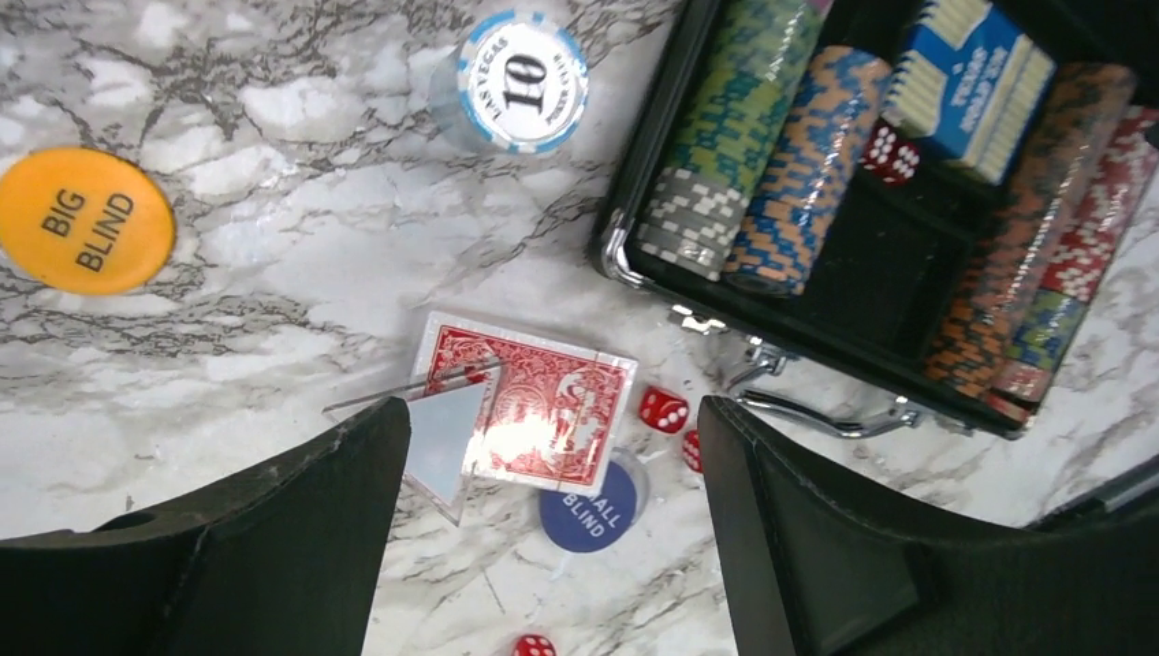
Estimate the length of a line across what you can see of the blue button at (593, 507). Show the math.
True span ~ 5.7 cm
Edge pixels: (546, 534), (646, 478)
Span in the image = sqrt((646 - 546)**2 + (534 - 478)**2) = 115 px
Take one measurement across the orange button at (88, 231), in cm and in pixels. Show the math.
True span ~ 4.9 cm
Edge pixels: (88, 148), (88, 294)
Span in the image = 294 - 148 = 146 px
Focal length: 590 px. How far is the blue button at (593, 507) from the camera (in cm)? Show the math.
Depth = focal length * true span / span in the image = 590 * 5.7 / 115 = 29.2 cm
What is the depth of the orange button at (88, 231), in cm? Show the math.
Depth = focal length * true span / span in the image = 590 * 4.9 / 146 = 19.8 cm
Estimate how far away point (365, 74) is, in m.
0.218
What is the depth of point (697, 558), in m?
0.330
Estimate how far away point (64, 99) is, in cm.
19.0
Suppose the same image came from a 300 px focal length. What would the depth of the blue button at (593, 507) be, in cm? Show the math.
Depth = focal length * true span / span in the image = 300 * 5.7 / 115 = 14.9 cm
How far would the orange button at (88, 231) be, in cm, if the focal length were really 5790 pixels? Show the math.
Depth = focal length * true span / span in the image = 5790 * 4.9 / 146 = 194.3 cm
